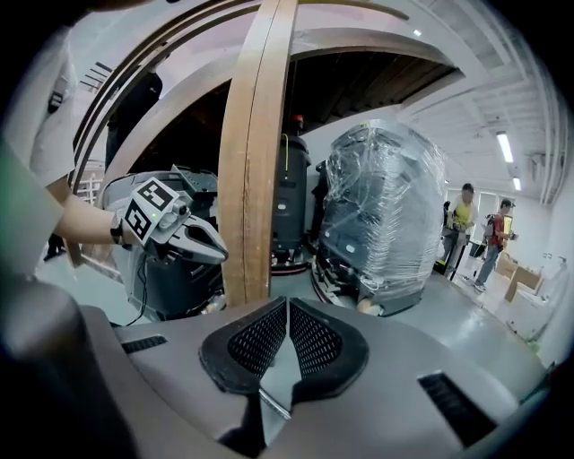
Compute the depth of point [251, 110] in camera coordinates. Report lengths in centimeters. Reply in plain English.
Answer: The estimated depth of point [251, 110] from the camera is 28.3cm.
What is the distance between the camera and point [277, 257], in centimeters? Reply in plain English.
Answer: From the viewpoint of this photo, point [277, 257] is 109.2cm away.
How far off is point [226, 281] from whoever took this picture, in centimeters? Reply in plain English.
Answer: Point [226, 281] sits 40.3cm from the camera.
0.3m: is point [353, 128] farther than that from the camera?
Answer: yep
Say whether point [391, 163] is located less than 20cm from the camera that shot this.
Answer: nope
